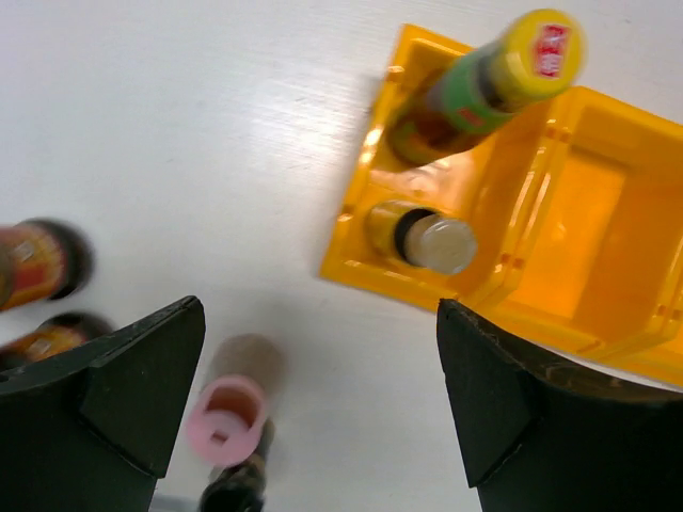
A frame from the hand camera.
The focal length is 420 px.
L/R of the pale-topped bottle near column 435, row 241 w.r.t. gripper: Right
L/R of the tall bottle near column 486, row 88 w.r.t. gripper: Right
the pale-topped bottle near column 435, row 241 forward separation from fingertips along the gripper's pointing direction: 5 cm
forward reach from the gripper tips to the tall bottle near column 486, row 88: 9 cm
